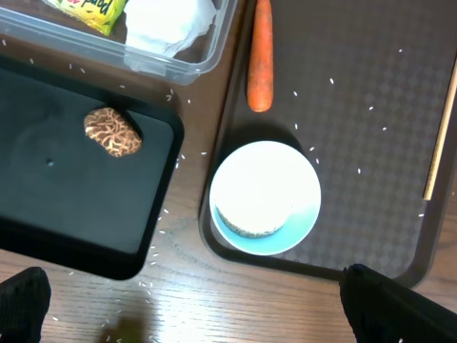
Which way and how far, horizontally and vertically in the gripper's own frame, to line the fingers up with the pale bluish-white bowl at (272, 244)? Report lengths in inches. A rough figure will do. 3 to the right, 6 down
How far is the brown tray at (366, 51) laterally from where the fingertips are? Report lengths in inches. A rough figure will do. 8 to the right
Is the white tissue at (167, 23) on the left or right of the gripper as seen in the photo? left
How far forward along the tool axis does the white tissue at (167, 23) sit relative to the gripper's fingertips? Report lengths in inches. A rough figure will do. 12
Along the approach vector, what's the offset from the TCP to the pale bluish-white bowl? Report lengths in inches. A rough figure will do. 8
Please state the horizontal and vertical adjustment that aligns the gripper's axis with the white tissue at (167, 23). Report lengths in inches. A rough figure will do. 1 to the left, 3 up
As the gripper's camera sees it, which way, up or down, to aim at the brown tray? up
